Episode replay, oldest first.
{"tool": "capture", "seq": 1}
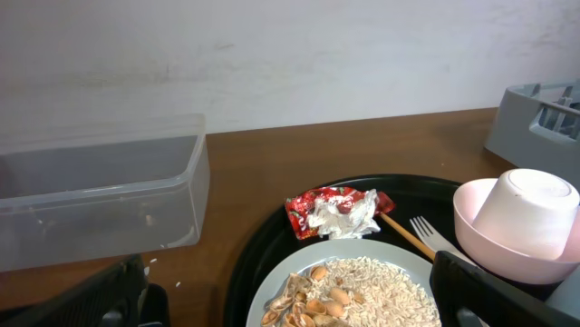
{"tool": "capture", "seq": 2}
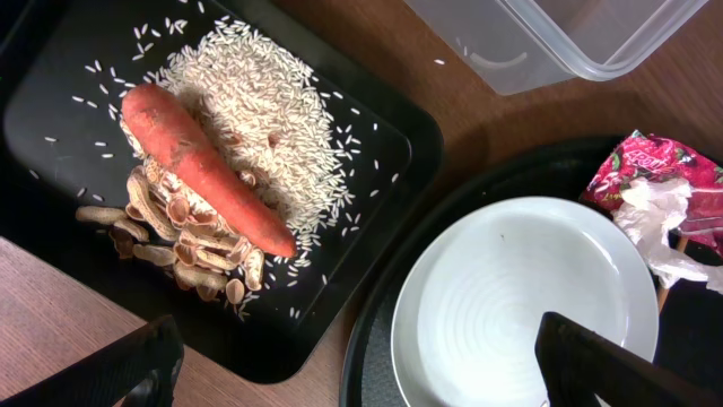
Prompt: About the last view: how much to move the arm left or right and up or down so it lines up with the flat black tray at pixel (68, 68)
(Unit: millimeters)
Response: 185 mm left, then 49 mm up.

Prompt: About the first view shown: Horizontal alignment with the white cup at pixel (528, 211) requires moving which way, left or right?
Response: Right.

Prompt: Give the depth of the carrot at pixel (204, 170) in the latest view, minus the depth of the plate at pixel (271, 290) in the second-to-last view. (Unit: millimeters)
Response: -72 mm.

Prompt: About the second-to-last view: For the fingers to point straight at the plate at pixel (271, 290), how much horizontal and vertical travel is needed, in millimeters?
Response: 18 mm left, then 157 mm down.

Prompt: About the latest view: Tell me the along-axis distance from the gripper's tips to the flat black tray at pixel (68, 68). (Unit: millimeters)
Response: ~171 mm.

